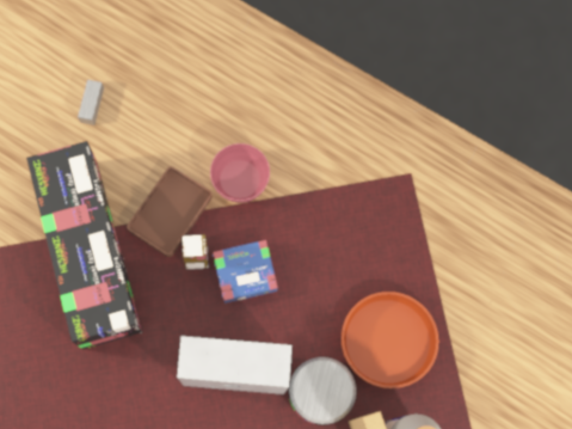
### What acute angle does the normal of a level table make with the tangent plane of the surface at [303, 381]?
about 90 deg

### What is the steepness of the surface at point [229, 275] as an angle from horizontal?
about 0 deg

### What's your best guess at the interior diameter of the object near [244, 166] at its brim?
about 7.9 centimetres

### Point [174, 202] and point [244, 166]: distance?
about 10.9 centimetres

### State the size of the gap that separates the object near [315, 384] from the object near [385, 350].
about 0.7 centimetres

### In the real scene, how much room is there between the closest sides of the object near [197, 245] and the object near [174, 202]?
about 1.1 centimetres

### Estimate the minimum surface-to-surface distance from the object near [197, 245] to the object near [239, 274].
about 0.8 centimetres

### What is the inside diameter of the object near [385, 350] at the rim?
about 12.0 centimetres

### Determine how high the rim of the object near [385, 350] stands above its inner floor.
about 1.9 centimetres

